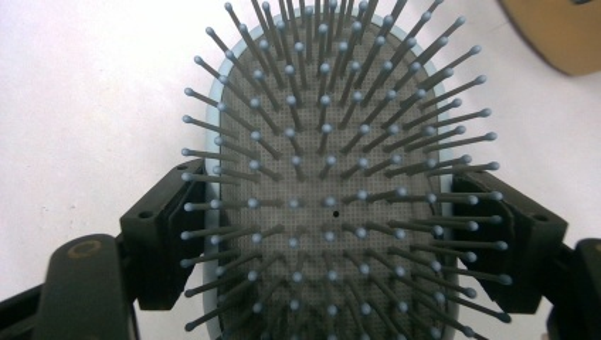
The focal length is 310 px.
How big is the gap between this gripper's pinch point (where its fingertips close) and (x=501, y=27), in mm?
89

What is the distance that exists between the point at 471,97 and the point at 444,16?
0.03 metres

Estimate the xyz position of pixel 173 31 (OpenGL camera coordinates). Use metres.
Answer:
(-0.045, 0.049, -0.109)

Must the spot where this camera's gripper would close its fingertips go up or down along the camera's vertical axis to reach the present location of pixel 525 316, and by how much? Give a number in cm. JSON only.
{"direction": "down", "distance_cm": 3.9}

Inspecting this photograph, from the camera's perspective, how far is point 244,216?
0.222 ft

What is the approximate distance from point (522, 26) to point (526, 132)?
40mm

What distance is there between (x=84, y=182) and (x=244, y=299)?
75mm

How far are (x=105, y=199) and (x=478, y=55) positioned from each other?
0.459 feet

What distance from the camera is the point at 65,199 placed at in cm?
10.1

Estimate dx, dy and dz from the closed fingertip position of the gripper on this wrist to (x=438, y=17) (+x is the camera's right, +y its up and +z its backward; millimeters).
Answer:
(43, 63, -1)

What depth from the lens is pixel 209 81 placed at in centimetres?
10.7

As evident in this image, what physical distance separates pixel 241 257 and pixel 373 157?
0.04m

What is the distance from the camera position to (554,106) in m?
0.11

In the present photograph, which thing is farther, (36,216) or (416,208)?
(36,216)

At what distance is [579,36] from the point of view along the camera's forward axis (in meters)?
0.10

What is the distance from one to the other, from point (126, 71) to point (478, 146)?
0.413 feet

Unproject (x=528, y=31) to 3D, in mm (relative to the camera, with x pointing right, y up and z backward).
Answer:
(83, 50, -112)

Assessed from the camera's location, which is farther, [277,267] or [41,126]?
[41,126]

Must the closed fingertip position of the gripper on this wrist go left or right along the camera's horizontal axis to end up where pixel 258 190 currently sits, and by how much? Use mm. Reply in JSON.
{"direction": "left", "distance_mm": 18}

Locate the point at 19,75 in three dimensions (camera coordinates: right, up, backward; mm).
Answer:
(-96, 32, -104)

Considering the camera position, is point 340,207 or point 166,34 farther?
point 166,34

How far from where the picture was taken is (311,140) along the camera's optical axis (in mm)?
70

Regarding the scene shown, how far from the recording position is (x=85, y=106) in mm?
104

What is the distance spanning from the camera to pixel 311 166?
69 millimetres

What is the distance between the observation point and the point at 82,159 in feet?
0.34
